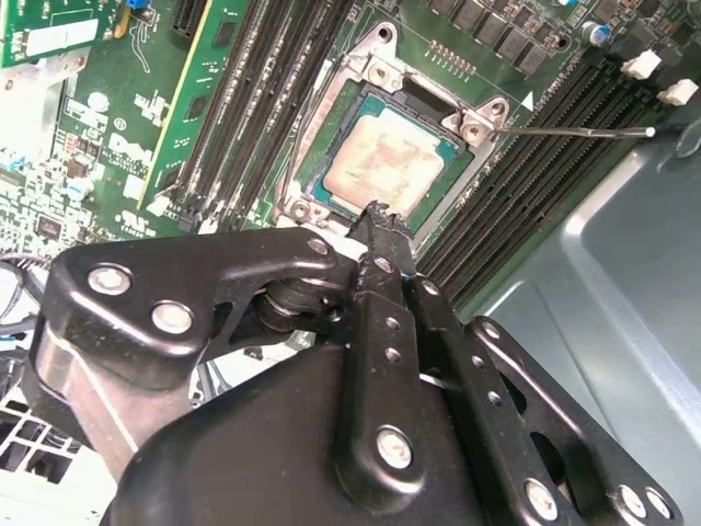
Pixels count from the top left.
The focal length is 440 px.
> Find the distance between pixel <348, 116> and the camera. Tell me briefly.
Looks like 0.183m.
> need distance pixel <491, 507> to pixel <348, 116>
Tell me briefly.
That's roughly 0.155m.
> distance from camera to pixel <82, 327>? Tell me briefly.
Around 0.063m.
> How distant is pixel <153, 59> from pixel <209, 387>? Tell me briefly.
I'd say 0.158m.
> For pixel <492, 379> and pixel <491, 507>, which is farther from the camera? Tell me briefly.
Pixel <492, 379> is further.
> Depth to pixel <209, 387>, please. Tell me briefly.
0.228m, roughly.
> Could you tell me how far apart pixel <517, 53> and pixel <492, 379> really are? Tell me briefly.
It comes to 0.136m.
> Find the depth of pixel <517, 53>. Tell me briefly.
0.168m from the camera.
